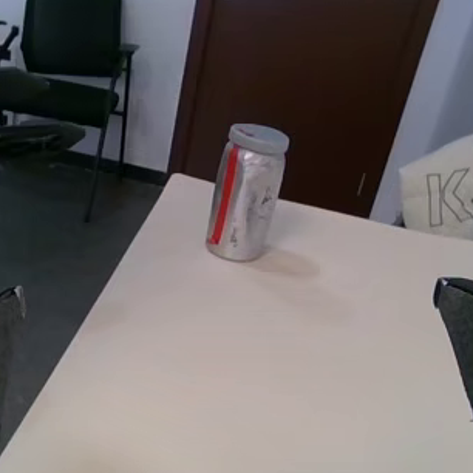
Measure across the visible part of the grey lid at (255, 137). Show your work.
Actual size ~ 4.8 cm
Opposite edges: (231, 131), (288, 146)
Size in pixels = sqrt((288 - 231)**2 + (146 - 131)**2) = 59 px
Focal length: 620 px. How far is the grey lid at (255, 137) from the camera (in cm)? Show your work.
Distance from the camera = focal length * actual size / size in pixels = 620 * 4.8 / 59 = 50.4 cm
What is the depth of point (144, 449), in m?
0.324
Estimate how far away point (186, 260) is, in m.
0.528
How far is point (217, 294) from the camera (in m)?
0.485
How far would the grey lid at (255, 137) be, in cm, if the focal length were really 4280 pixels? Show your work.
Distance from the camera = focal length * actual size / size in pixels = 4280 * 4.8 / 59 = 348.2 cm
